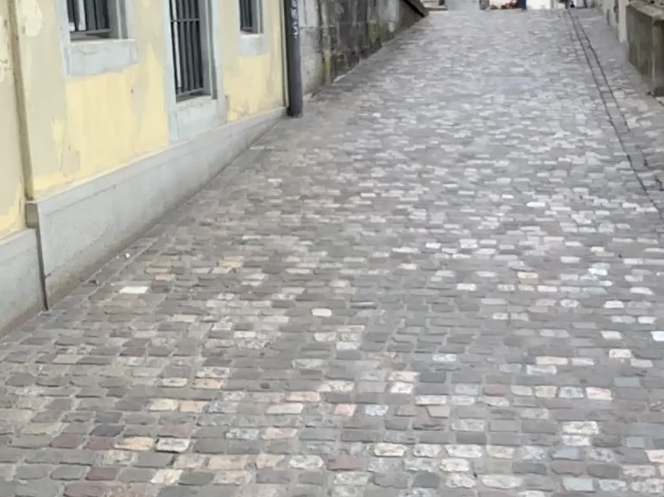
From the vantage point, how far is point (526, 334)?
462cm

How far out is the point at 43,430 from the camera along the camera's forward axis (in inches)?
151

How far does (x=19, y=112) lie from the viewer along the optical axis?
5.10 m

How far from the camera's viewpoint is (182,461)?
142 inches

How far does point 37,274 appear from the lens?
16.5 feet

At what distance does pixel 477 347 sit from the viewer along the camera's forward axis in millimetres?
4504
